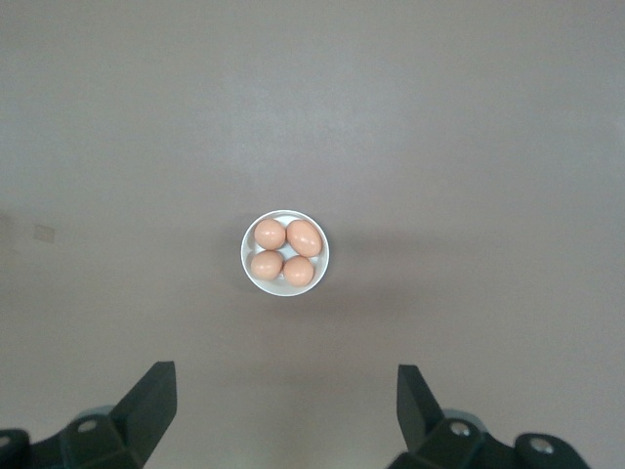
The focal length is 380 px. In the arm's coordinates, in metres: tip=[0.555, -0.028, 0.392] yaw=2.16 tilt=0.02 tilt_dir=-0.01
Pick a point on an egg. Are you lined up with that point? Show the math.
Egg: pixel (303, 234)
Where the gripper would land: (307, 245)
Gap right in the picture ~ -0.005 m
Gap up in the picture ~ 0.014 m
Picture right, in the arm's axes = (cos(yaw), sin(yaw)) = (cos(2.16), sin(2.16)) = (-0.556, 0.831)
Picture up, in the arm's axes = (-sin(yaw), cos(yaw)) = (-0.831, -0.556)
Move = gap right * picture right + gap up * picture up = -0.005 * (-0.556, 0.831) + 0.014 * (-0.831, -0.556) = (-0.009, -0.012) m
New position = tip + move = (0.555, -0.028) + (-0.009, -0.012) = (0.546, -0.040) m
Distance to move = sqrt((-0.009)**2 + (-0.012)**2) = 0.015 m
Lined up (within 0.02 m)? 0.015 < 0.02, so yes
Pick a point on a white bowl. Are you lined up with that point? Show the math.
White bowl: pixel (278, 287)
Where the gripper would land: (307, 245)
Gap right in the picture ~ -0.040 m
Gap up in the picture ~ -0.060 m
Picture right, in the arm's axes = (cos(yaw), sin(yaw)) = (cos(2.16), sin(2.16)) = (-0.556, 0.831)
Picture up, in the arm's axes = (-sin(yaw), cos(yaw)) = (-0.831, -0.556)
Move = gap right * picture right + gap up * picture up = -0.040 * (-0.556, 0.831) + (-0.060) * (-0.831, -0.556) = (0.072, 0.000) m
New position = tip + move = (0.555, -0.028) + (0.072, 0.000) = (0.627, -0.028) m
Distance to move = sqrt(0.072**2 + 0.000**2) = 0.072 m
Lined up (within 0.02 m)? 0.072 >= 0.02, so no
